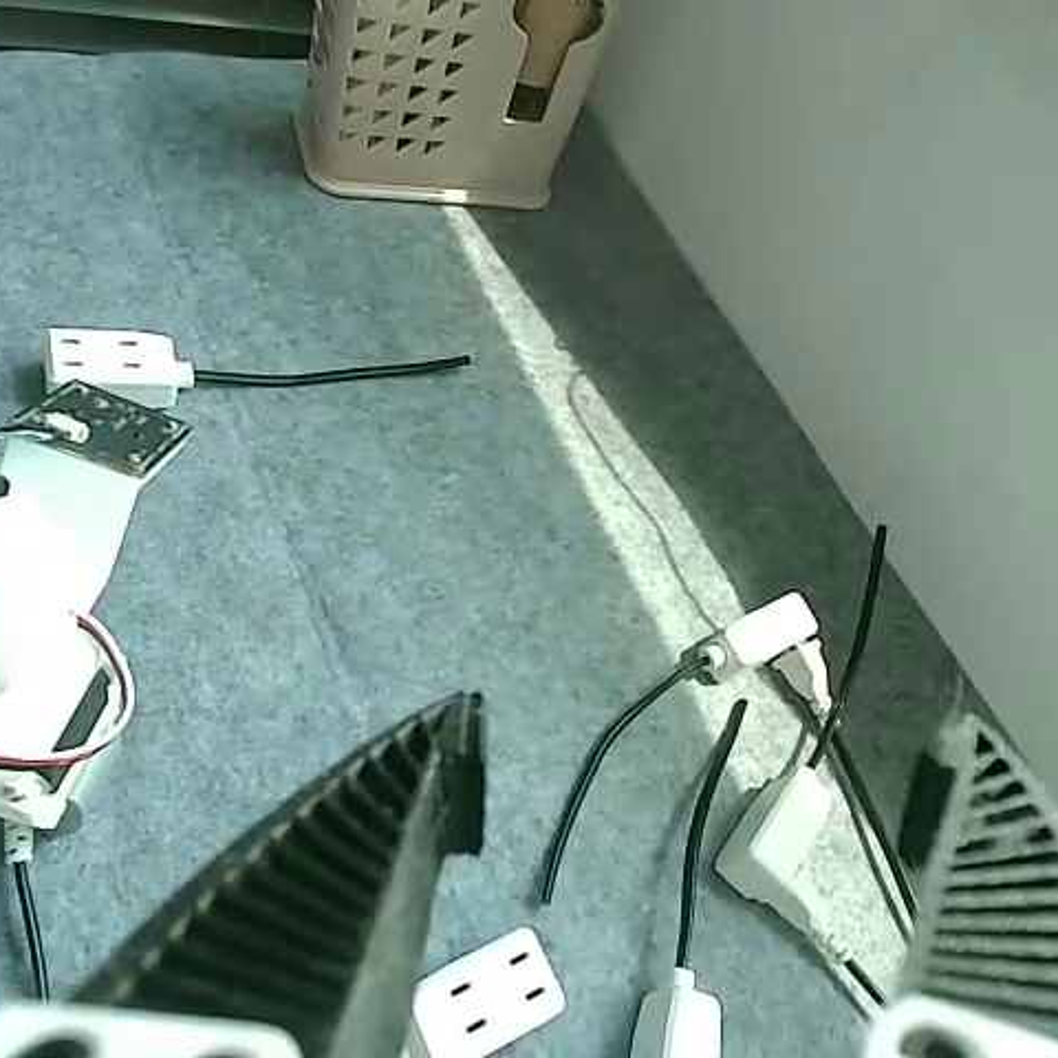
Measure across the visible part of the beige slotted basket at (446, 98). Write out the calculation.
Physical size ≈ 14.4 cm
Opposite edges: (303, 104), (583, 104)
Size in pixels = 583 - 303 = 280 px
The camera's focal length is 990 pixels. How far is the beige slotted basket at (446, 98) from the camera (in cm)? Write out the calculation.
Distance = focal length · physical size / size in pixels = 990 · 14.4 / 280 = 50.9 cm
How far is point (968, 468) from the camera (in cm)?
47.1
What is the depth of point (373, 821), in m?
0.101
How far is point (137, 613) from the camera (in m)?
0.370
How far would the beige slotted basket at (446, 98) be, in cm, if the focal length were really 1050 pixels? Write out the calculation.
Distance = focal length · physical size / size in pixels = 1050 · 14.4 / 280 = 54.0 cm
